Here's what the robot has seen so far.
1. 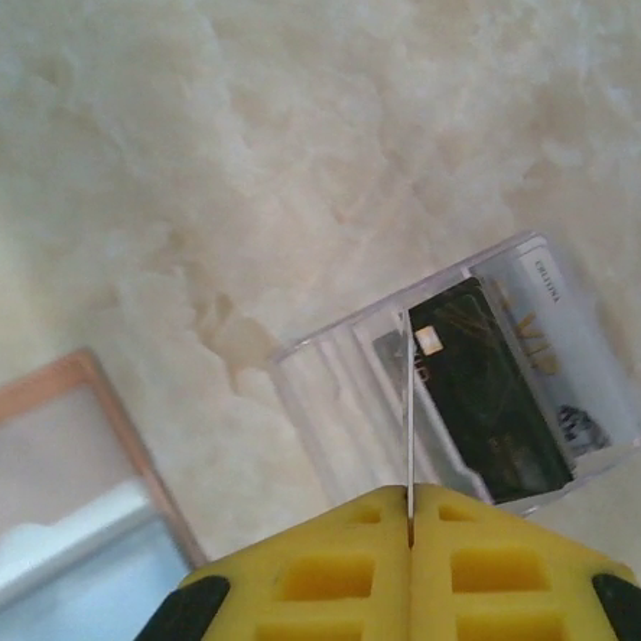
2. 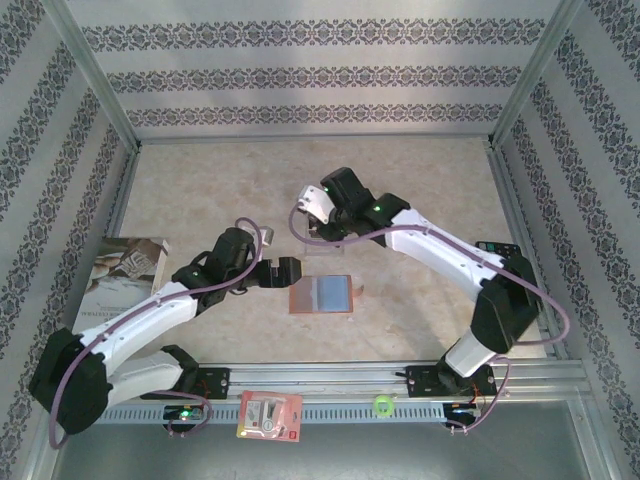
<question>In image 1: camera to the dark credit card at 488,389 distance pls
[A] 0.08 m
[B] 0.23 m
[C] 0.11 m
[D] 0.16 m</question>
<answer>B</answer>
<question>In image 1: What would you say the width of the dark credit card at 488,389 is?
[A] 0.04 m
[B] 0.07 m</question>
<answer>A</answer>
